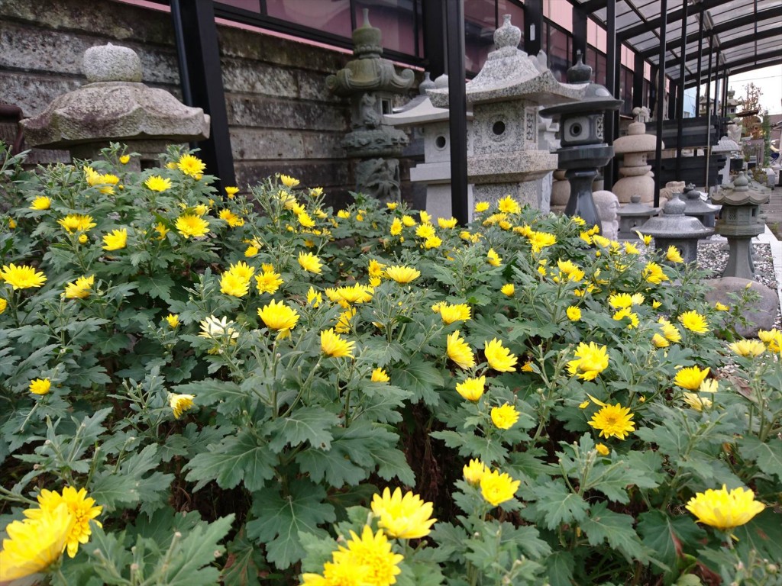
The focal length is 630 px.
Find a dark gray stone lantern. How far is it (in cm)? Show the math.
Location: (369, 113)
Edges: (363, 10), (381, 199)
Apparent size = sqrt((381 - 363)**2 + (199 - 10)**2) = 190 px
Real size ~ 102.1 cm
Distance = focal length * real size / apparent size = 630 * 102.1 / 190 = 338.5 cm
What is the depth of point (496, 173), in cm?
286.3
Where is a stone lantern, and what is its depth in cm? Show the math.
Location: (509, 120)
Edges: (506, 194), (509, 14)
Apparent size = sqrt((509 - 506)**2 + (194 - 14)**2) = 180 px
Real size ~ 81.1 cm
Distance = focal length * real size / apparent size = 630 * 81.1 / 180 = 283.9 cm
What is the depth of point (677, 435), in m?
1.083
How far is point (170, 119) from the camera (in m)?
1.885
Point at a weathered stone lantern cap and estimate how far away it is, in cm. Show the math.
Location: (115, 107)
Edges: (21, 123), (202, 110)
Apparent size = sqrt((202 - 21)**2 + (123 - 110)**2) = 181 px
Real size ~ 53.4 cm
Distance = focal length * real size / apparent size = 630 * 53.4 / 181 = 185.9 cm
